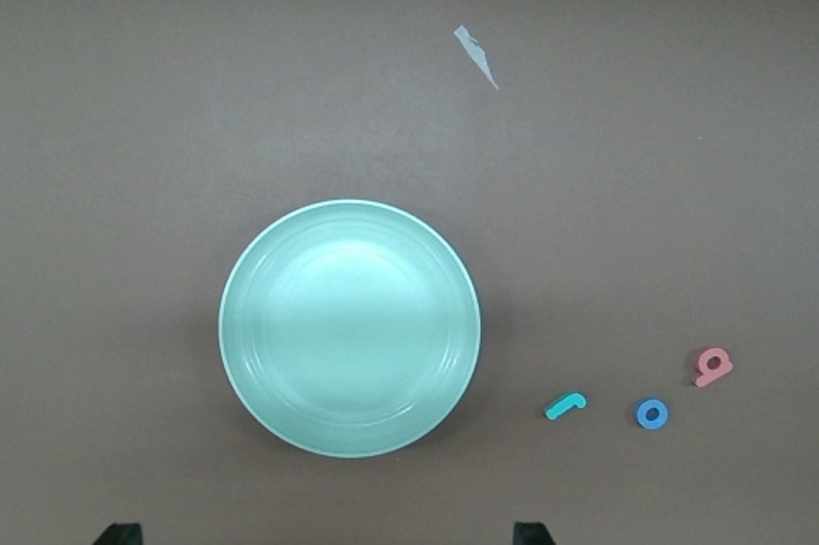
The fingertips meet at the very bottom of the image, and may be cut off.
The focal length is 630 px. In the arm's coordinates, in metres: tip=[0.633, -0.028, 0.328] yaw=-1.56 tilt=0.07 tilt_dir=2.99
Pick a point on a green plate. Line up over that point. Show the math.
Green plate: at (349, 326)
Where the gripper would land: (361, 314)
Error right in the image: about -0.010 m
Error up in the image: about -0.009 m
Image right, in the arm's axes = (cos(yaw), sin(yaw)) = (cos(-1.56), sin(-1.56)) = (0.011, -1.000)
Image up, in the arm's axes = (-sin(yaw), cos(yaw)) = (1.000, 0.011)
Move = error right * image right + error up * image up = -0.010 * (0.011, -1.000) + (-0.009) * (1.000, 0.011) = (-0.009, 0.010) m
Target = tip + move = (0.633, -0.028) + (-0.009, 0.010) = (0.624, -0.018) m
Length of the move = sqrt((-0.009)^2 + 0.010^2) = 0.013 m
Lined up already (within 0.02 m)? 0.013 < 0.02, so yes
